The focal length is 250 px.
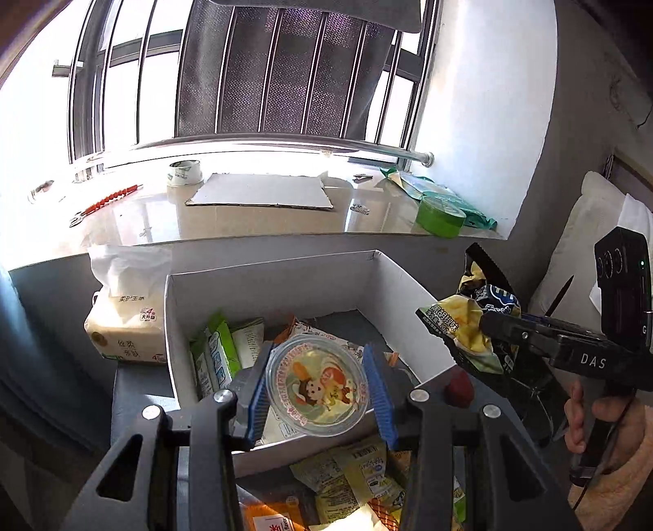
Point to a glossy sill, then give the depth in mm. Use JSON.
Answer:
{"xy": [253, 216], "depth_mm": 387}

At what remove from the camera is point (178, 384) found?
0.519 ft

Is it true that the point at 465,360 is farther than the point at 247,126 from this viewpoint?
No

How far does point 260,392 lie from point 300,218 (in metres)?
0.351

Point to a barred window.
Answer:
(253, 73)

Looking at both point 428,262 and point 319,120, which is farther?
point 319,120

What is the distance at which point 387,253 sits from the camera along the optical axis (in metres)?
0.442

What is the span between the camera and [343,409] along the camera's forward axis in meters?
0.099

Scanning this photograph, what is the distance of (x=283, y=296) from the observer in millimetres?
328

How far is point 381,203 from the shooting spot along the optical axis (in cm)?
53.7

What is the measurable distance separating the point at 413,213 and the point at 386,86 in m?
0.475

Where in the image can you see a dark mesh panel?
[285, 69]

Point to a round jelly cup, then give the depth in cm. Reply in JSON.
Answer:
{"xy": [318, 391], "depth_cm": 10.1}

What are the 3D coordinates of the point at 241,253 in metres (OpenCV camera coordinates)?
(-0.114, -0.041, 0.347)

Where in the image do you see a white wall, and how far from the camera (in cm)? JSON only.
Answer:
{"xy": [489, 102], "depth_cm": 47.8}

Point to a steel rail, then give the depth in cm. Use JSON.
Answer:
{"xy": [285, 139], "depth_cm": 64.2}

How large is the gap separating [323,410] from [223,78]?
76.4 centimetres

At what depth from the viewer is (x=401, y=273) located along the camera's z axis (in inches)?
12.87

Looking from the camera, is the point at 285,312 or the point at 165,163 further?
the point at 165,163

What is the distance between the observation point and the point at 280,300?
13.08 inches

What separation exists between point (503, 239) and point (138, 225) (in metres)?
0.833

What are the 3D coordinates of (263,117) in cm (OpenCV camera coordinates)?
(-16.6, -47.1, 59.3)

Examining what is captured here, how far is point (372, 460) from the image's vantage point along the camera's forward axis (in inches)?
7.64
